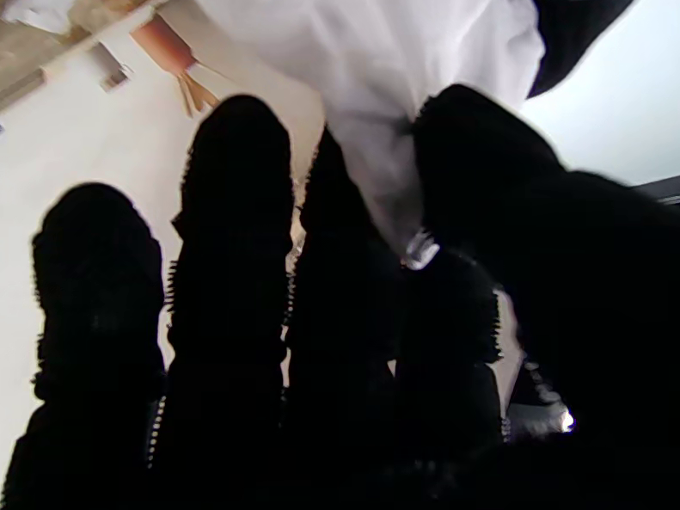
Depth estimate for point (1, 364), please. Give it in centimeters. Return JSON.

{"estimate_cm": 58.6}

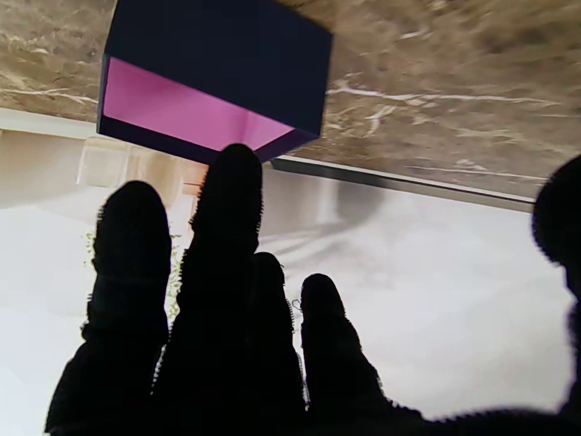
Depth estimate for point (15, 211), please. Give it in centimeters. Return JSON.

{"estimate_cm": 47.8}

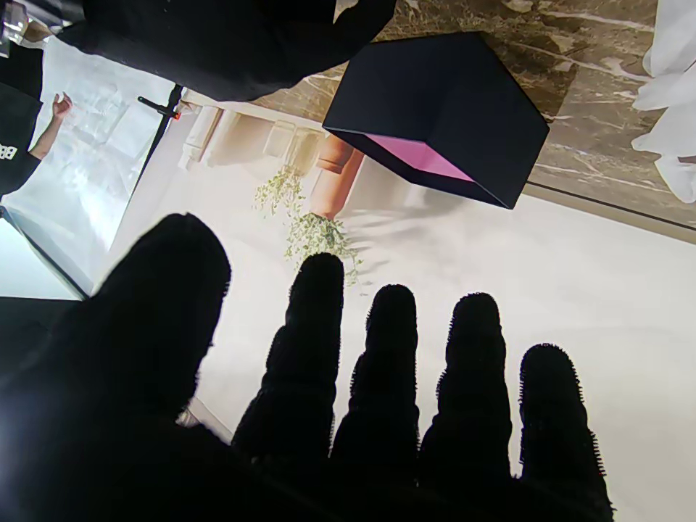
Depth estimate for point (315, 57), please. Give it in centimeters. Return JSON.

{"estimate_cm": 20.5}

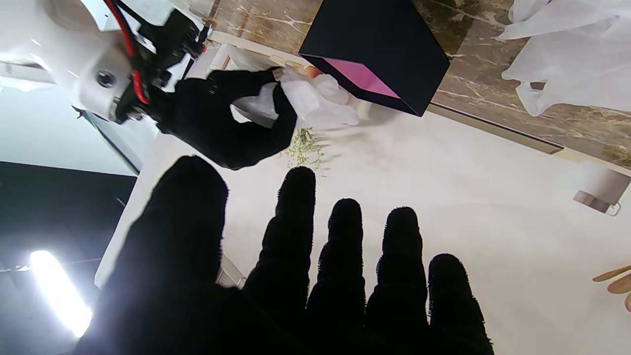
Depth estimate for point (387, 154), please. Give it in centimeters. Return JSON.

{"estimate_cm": 63.2}

